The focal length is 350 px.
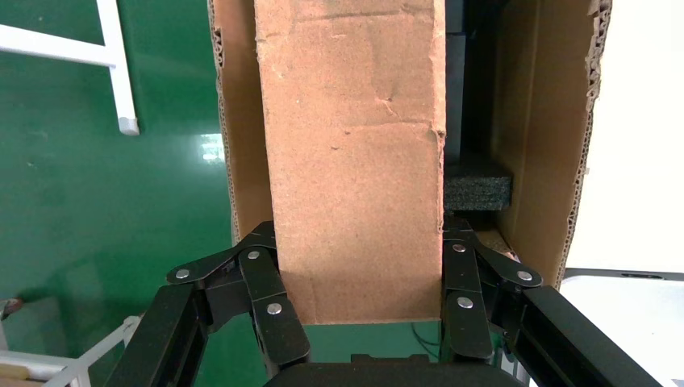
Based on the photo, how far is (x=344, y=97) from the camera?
10.6cm

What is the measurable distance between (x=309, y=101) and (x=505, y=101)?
1.331ft

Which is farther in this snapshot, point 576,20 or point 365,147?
point 576,20

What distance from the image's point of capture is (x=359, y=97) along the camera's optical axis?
0.105 m

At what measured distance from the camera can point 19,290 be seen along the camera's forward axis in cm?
165.6

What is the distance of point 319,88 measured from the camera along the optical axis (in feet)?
0.346

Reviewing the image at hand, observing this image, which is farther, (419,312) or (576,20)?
(576,20)

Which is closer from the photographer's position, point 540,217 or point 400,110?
point 400,110

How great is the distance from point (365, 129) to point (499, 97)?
0.422 m

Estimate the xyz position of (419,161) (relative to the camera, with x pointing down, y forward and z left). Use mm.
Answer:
(-11, 108, -23)

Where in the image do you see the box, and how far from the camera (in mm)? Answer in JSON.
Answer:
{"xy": [355, 145], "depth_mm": 109}

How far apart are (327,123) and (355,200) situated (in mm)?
26

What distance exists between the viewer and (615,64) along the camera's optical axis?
0.420 meters

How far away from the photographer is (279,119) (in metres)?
0.108

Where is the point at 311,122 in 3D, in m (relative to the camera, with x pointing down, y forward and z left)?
(-0.023, 0.108, 0.010)

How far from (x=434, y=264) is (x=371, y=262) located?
0.021 metres

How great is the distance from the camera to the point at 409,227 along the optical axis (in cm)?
11.4

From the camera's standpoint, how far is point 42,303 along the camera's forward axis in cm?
166.3
